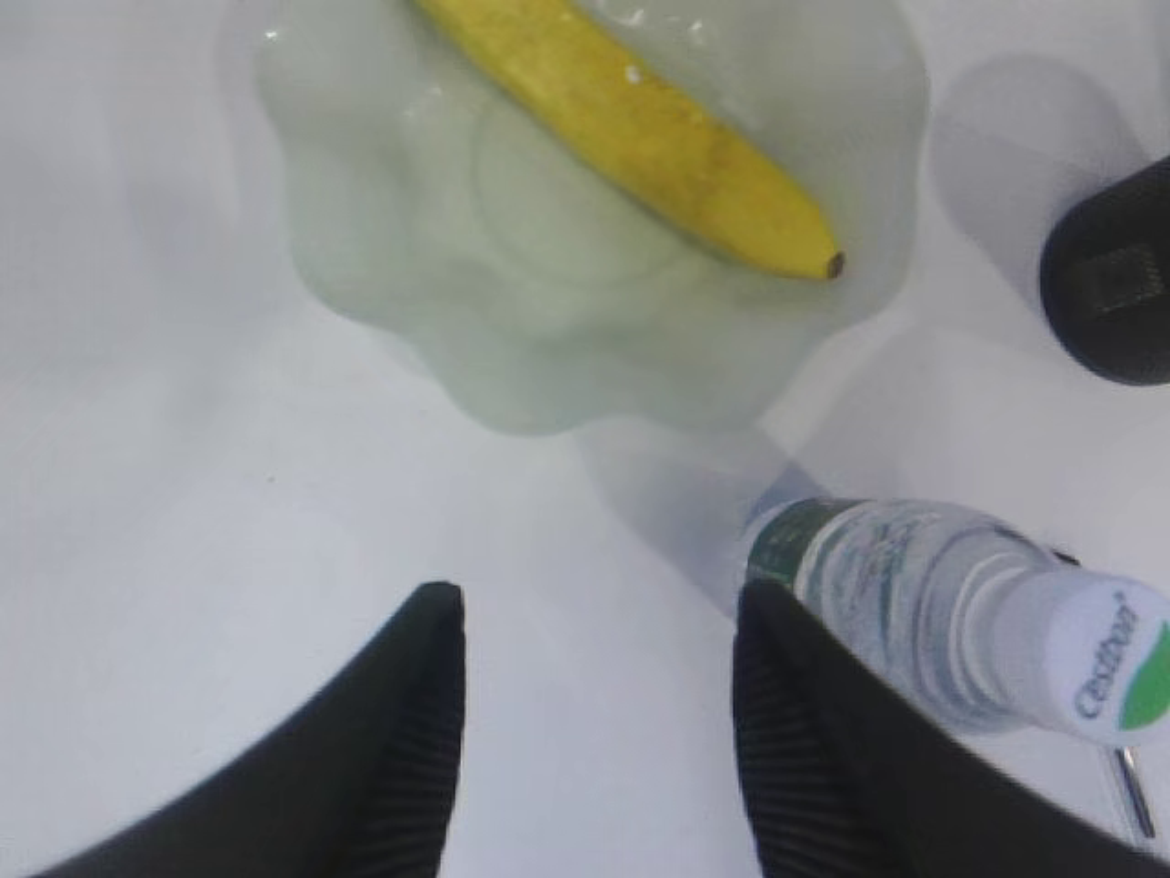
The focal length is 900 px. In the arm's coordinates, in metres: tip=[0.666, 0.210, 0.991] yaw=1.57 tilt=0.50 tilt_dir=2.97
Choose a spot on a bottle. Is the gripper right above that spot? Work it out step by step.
Bottle: at (993, 635)
Spot straight below the gripper: (541, 567)
Offset right in the image ≈ 0.083 m
Offset up in the image ≈ -0.005 m
Image right, in the arm's axes = (cos(yaw), sin(yaw)) = (cos(1.57), sin(1.57)) = (0.001, 1.000)
Image up, in the arm's axes = (-sin(yaw), cos(yaw)) = (-1.000, 0.001)
Move = offset right × image right + offset up × image up = 0.083 × (0.001, 1.000) + (-0.005) × (-1.000, 0.001) = (0.005, 0.083) m
New position = tip + move = (0.666, 0.210) + (0.005, 0.083) = (0.671, 0.293) m
Length of the move = √(0.005² + 0.083²) = 0.083 m
Lined up (within 0.02 m)? 0.083 ≥ 0.02, so no
